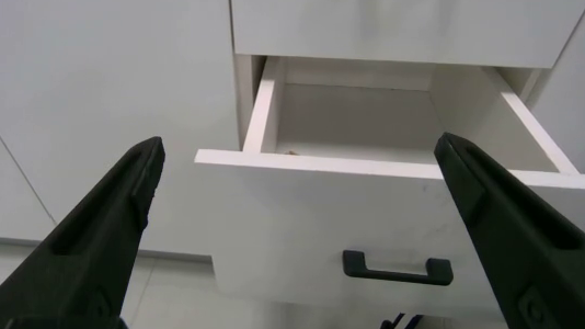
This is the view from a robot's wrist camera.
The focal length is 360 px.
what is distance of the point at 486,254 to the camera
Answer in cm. 10.4 centimetres
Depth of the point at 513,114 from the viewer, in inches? 16.7 inches
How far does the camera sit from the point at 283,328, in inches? 25.8 inches
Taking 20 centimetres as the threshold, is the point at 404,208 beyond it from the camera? Yes
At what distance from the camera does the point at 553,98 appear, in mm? 445 millimetres
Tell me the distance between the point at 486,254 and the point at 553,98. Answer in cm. 43.9 centimetres
